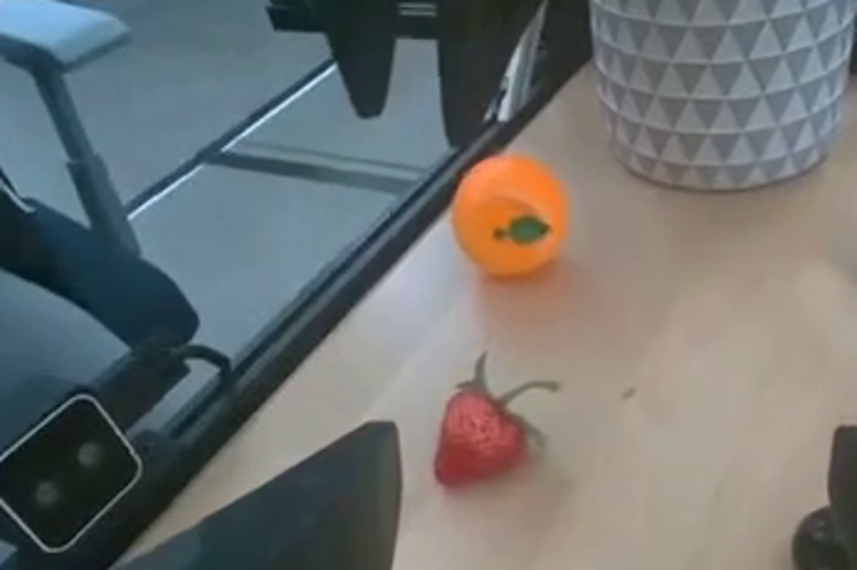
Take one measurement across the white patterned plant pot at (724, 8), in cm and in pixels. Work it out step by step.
Physical span ≈ 12.5 cm
Opposite edges: (595, 64), (853, 38)
Apparent span = √((853 - 595)² + (64 - 38)²) = 259 px
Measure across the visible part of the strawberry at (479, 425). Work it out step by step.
Physical span ≈ 3.1 cm
Opposite edges: (446, 412), (528, 446)
Apparent span = √((528 - 446)² + (446 - 412)²) = 89 px
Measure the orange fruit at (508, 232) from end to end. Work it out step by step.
Physical span ≈ 5.4 cm
Opposite edges: (508, 156), (508, 275)
Apparent span = 275 - 156 = 119 px
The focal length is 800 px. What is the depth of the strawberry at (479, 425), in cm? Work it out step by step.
Depth = focal length × physical span / apparent span = 800 × 3.1 / 89 = 27.9 cm
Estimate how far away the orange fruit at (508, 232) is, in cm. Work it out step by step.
Depth = focal length × physical span / apparent span = 800 × 5.4 / 119 = 36.3 cm
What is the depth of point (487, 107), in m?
0.273
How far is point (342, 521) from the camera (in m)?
0.079
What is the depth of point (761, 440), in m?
0.291
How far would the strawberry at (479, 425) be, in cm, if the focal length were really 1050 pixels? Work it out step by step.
Depth = focal length × physical span / apparent span = 1050 × 3.1 / 89 = 36.6 cm
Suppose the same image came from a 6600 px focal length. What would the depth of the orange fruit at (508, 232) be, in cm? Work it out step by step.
Depth = focal length × physical span / apparent span = 6600 × 5.4 / 119 = 299.5 cm
